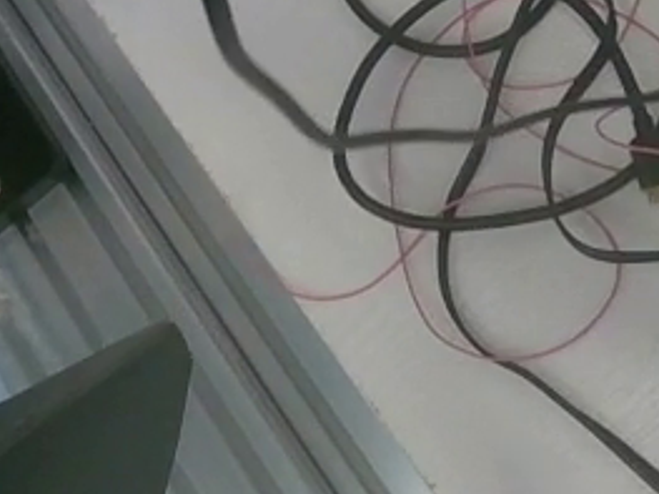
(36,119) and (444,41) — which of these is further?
(36,119)

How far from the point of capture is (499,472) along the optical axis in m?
0.363

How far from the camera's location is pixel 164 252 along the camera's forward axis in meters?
0.440

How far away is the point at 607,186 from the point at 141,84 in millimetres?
222

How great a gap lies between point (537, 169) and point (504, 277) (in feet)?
0.149

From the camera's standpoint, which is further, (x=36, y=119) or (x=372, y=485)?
(x=36, y=119)

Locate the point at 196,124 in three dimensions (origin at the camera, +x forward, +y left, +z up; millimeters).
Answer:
(449, 58, 55)

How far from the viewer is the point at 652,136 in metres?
0.364

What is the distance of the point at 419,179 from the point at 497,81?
0.167ft

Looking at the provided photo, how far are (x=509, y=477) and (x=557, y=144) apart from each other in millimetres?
131

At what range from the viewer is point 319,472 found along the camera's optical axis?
391 mm

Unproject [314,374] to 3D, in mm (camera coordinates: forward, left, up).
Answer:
(401, 5, -52)

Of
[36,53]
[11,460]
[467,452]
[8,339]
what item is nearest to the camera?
[11,460]

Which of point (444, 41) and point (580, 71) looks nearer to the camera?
point (580, 71)

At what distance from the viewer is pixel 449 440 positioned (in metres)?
0.373

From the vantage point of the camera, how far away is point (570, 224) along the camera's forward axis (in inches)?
14.73

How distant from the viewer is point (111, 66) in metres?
0.474

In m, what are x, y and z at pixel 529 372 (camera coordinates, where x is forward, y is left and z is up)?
(0.366, -0.077, -0.048)

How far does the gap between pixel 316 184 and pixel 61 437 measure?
311mm

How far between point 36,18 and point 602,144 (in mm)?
285

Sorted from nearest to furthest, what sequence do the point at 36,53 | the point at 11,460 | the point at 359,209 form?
the point at 11,460 < the point at 359,209 < the point at 36,53

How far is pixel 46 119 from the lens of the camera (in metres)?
0.478

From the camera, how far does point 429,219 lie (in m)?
0.390
